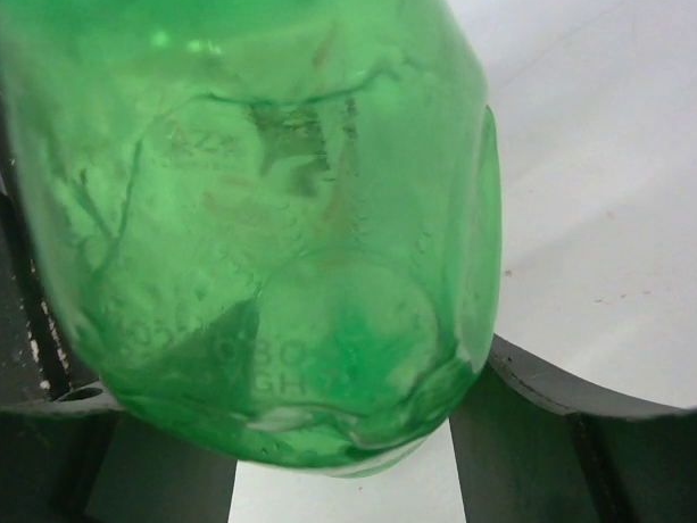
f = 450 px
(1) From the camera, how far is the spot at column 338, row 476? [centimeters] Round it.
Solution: Its depth is about 24 centimeters.
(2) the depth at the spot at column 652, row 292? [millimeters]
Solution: Roughly 276 millimeters.
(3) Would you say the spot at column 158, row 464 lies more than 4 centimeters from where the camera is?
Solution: yes
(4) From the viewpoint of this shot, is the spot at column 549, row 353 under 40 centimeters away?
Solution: yes
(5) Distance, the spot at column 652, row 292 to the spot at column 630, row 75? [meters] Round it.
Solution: It's about 0.19 meters.
